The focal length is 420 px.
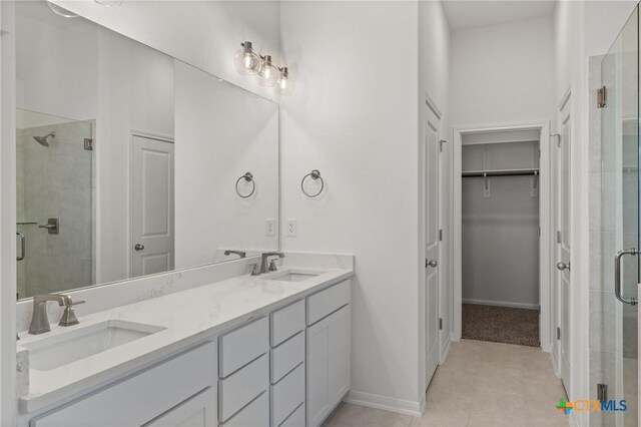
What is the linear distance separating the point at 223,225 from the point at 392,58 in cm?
149

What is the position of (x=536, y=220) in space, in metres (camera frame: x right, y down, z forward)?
(2.59, 0.08, 5.09)

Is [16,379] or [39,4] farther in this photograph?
[39,4]

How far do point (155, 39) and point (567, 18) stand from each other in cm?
261

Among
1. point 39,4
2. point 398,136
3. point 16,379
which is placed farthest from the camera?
point 398,136

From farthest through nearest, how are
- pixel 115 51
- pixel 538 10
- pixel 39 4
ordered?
1. pixel 538 10
2. pixel 115 51
3. pixel 39 4

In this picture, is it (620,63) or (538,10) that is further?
(538,10)

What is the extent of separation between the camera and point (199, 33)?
7.63 feet

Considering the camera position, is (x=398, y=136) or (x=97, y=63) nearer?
(x=97, y=63)

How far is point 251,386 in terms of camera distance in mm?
1740

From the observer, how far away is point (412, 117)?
2.66 m

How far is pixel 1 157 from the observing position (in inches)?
35.9

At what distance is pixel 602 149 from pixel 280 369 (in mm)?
1935

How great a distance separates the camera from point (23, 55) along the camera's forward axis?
147cm

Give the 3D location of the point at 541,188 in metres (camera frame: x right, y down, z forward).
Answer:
(2.03, -0.23, 3.90)

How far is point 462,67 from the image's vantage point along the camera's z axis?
4340mm

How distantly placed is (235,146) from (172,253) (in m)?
0.84

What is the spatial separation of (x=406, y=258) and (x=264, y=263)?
91cm

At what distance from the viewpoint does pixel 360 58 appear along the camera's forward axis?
2.81 meters

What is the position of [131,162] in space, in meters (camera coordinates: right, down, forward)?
(-0.85, -0.23, 1.91)

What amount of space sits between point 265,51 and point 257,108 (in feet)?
1.31

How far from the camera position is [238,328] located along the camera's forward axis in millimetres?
1671

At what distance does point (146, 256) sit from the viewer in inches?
79.0
